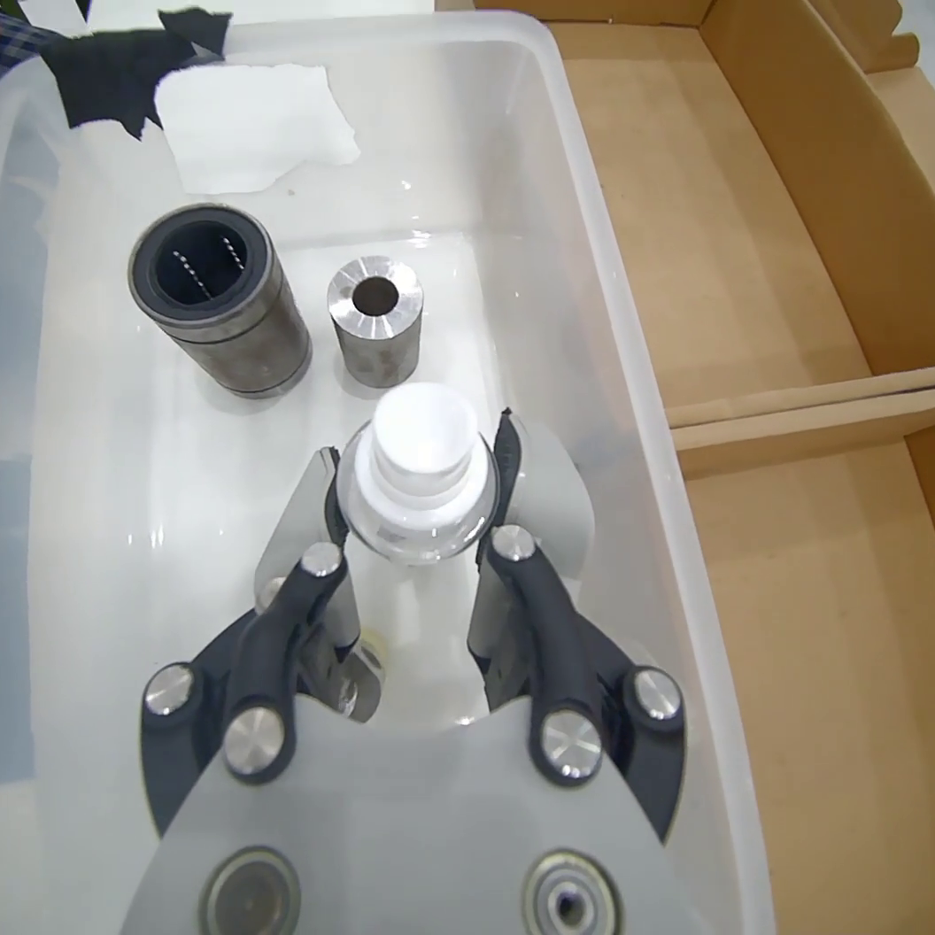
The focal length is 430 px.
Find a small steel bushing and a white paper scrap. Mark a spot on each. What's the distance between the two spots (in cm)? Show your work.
Small steel bushing: at (374, 324), depth ≈ 16.5 cm
White paper scrap: at (251, 123), depth ≈ 16.4 cm
Difference in the image plane ≈ 9.6 cm
Depth difference = 16.5 - 16.4 = 0.1 cm
Straight-line distance = sqrt(difference in the image plane^2 + depth difference^2) = sqrt(9.6^2 + 0.1^2) = 9.6 cm
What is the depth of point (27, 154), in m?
0.137
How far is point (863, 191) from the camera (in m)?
0.209
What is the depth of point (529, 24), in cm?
14.0
